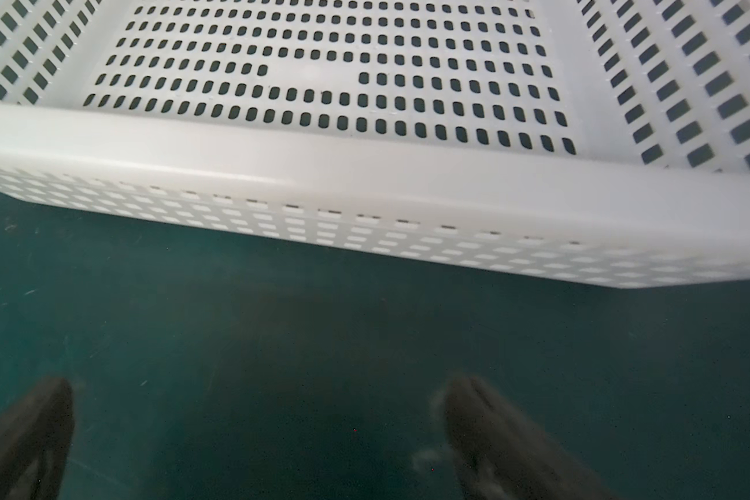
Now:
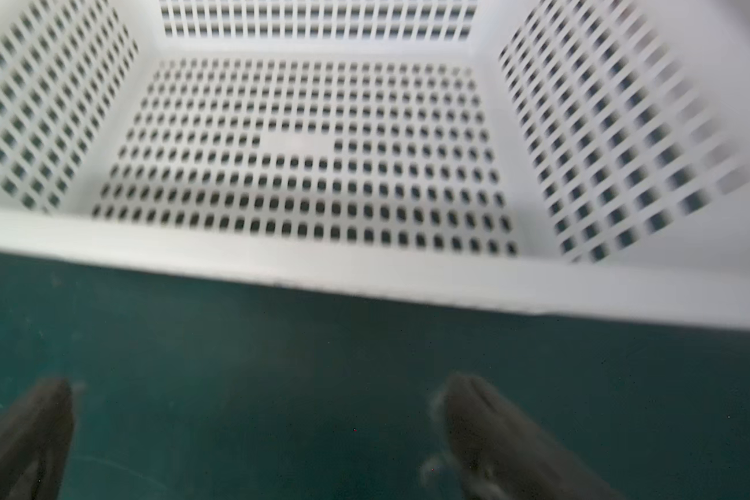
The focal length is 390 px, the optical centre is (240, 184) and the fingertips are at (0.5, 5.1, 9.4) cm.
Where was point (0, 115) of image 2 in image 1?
out of view
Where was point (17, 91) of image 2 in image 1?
out of view
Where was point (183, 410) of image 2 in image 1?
[159, 391]
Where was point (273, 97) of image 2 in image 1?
[285, 23]
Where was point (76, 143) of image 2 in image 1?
[40, 61]
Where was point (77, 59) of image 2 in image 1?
out of view
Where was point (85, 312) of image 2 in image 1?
[44, 265]
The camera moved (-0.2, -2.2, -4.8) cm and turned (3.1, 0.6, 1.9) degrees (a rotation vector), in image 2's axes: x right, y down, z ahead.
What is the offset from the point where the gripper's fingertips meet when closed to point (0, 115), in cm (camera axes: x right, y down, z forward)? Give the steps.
In image 1: out of view, so can't triangulate
Estimated depth: about 21.7 cm
Right of the camera: about -13.4 cm
Down from the camera: about -3.6 cm
Offset = (right, down, depth) - fingertips = (-13.4, -3.6, 21.7) - (0.5, 5.1, 9.4) = (-13.9, -8.7, 12.3) cm
Between the fingers? no
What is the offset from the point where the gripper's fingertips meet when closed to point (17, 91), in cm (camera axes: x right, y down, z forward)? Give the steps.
In image 1: out of view, so can't triangulate
Estimated depth: about 22.8 cm
Right of the camera: about -13.1 cm
Down from the camera: about -5.1 cm
Offset = (right, down, depth) - fingertips = (-13.1, -5.1, 22.8) - (0.5, 5.1, 9.4) = (-13.6, -10.2, 13.4) cm
Between the fingers? no
